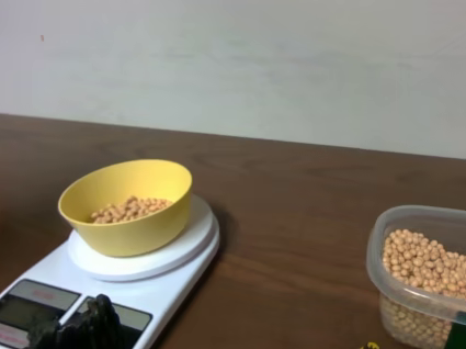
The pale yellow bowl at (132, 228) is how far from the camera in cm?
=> 29.3 centimeters.
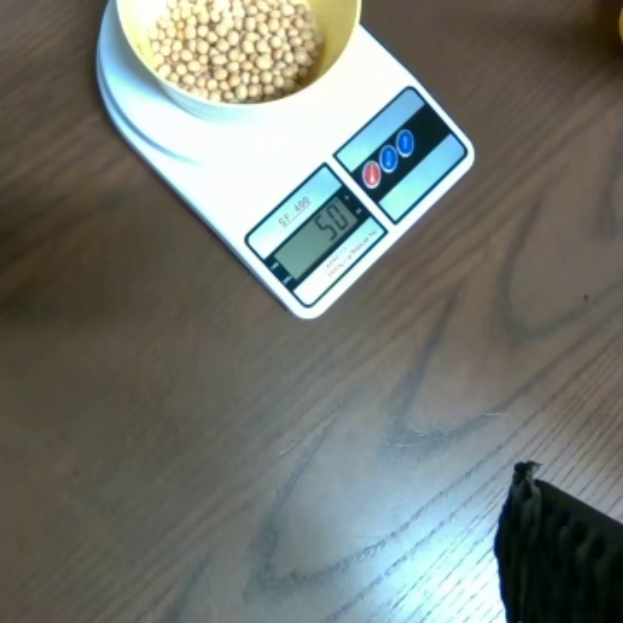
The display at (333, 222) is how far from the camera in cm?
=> 32.8 centimeters.
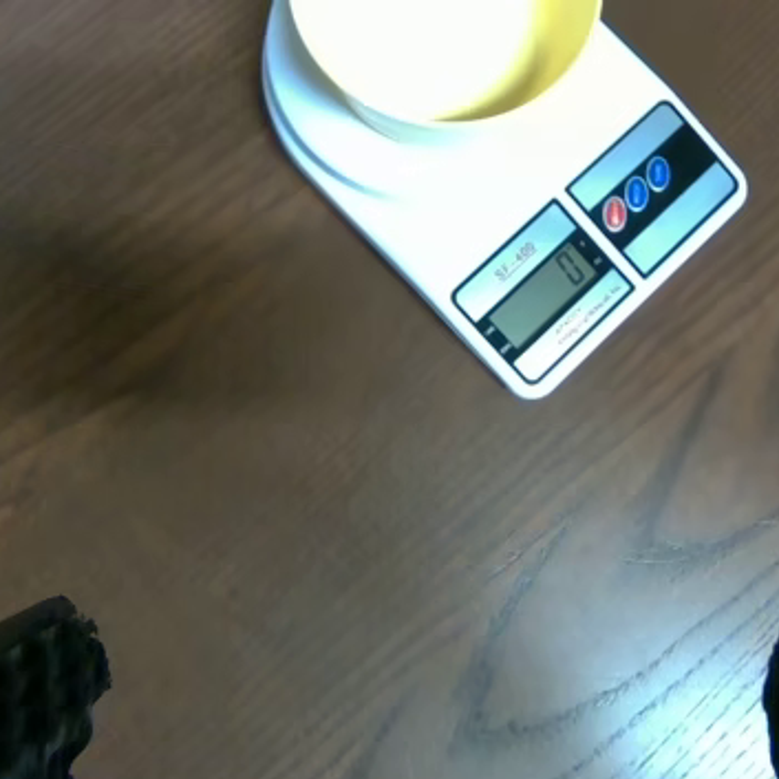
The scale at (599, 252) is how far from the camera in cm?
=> 32.6 centimeters.
